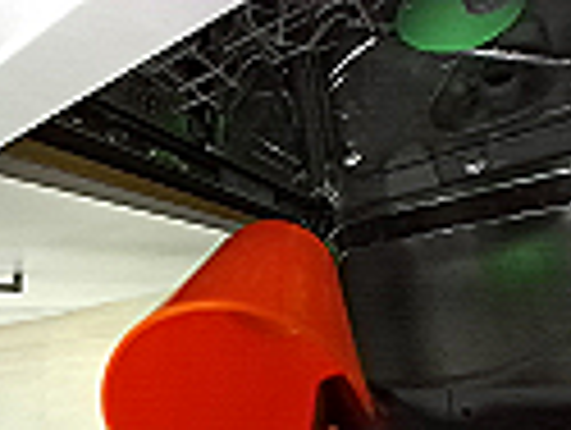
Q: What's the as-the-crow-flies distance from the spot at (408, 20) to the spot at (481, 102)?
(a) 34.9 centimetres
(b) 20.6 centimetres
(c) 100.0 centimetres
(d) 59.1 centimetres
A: (b) 20.6 centimetres
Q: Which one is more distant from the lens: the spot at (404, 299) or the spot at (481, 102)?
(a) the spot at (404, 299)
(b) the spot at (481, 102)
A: (b) the spot at (481, 102)
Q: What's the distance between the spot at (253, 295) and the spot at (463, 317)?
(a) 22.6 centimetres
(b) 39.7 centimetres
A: (b) 39.7 centimetres
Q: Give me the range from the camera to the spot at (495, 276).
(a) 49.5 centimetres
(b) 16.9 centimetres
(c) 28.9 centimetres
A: (a) 49.5 centimetres
